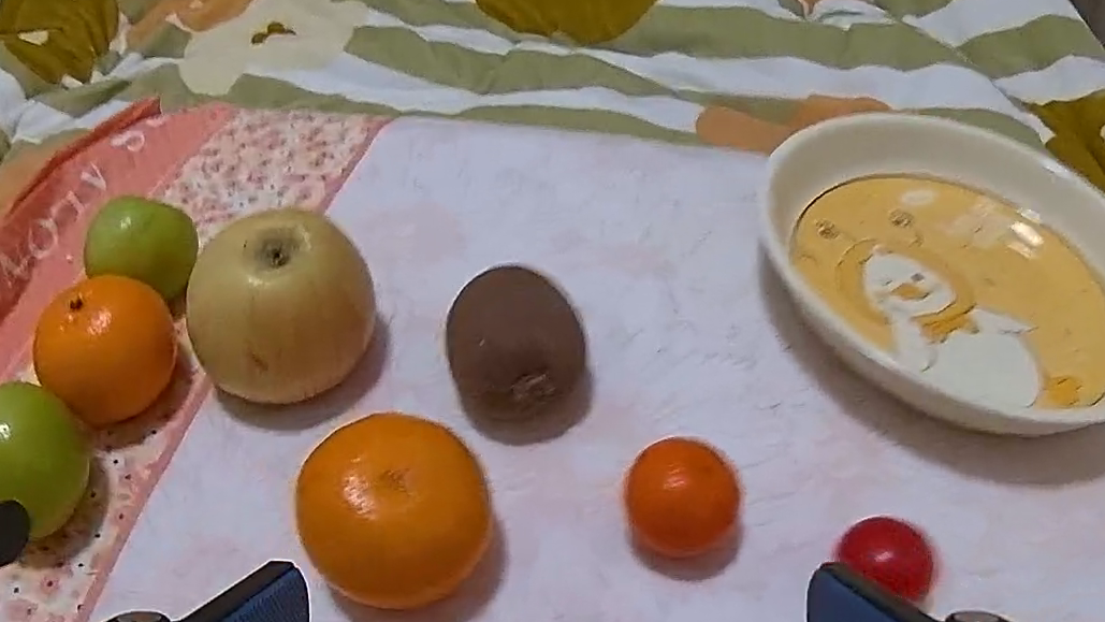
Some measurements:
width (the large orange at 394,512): 5.7 centimetres.
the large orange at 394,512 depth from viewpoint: 21.4 centimetres.
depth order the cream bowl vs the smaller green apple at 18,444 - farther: The cream bowl.
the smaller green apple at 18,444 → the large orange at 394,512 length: 14.0 centimetres.
